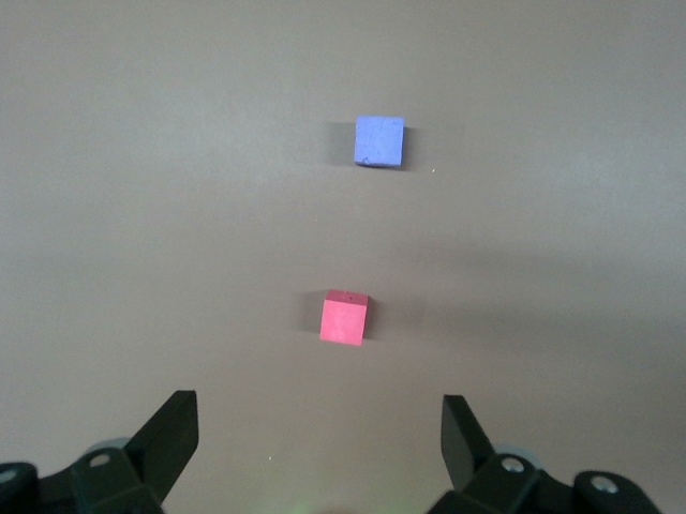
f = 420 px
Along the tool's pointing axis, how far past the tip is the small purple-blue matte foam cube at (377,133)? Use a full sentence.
The forward distance from the fingertips along the approach axis to the small purple-blue matte foam cube at (377,133) is 0.390 meters.
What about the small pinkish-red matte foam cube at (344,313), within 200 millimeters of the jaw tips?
no
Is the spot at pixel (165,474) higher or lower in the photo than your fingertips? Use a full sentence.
In the photo, the spot at pixel (165,474) appears lower than the fingertips.
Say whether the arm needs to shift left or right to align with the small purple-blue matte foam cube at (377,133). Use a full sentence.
The small purple-blue matte foam cube at (377,133) lies to the gripper's right.
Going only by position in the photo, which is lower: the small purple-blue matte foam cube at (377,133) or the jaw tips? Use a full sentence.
In the photo, the jaw tips appear lower than the small purple-blue matte foam cube at (377,133).
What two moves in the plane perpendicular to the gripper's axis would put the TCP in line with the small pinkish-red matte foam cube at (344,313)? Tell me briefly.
Go 0.007 meters to the right and 0.046 meters down.
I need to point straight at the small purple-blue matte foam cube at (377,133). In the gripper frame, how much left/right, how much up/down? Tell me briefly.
Move 0.050 meters to the right and 0.194 meters up.
